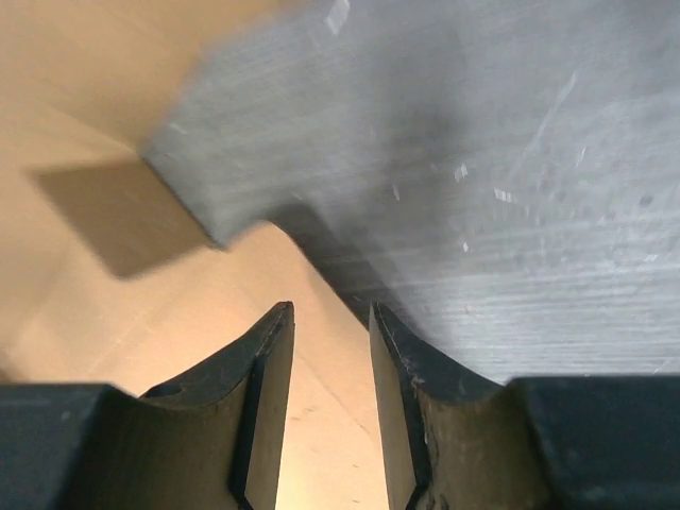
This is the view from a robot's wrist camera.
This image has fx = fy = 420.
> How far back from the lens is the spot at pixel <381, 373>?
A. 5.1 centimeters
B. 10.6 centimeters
B. 10.6 centimeters
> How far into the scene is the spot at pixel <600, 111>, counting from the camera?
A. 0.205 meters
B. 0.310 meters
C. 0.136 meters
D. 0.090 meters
C. 0.136 meters
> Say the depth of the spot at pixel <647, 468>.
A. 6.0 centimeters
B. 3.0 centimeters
B. 3.0 centimeters
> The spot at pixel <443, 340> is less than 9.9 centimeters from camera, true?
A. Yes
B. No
B. No
